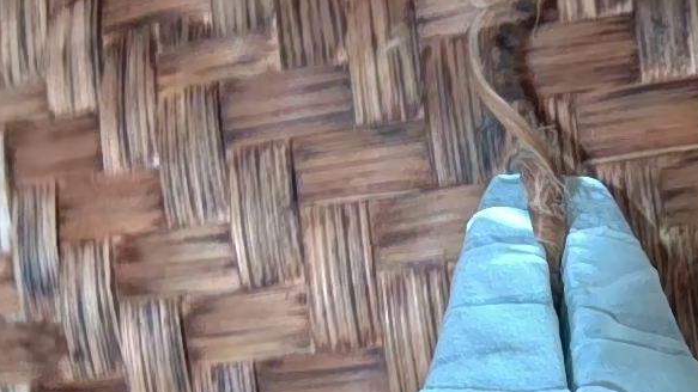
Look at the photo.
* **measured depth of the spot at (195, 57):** 0.166 metres
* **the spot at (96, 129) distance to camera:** 0.173 metres
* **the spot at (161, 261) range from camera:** 0.167 metres
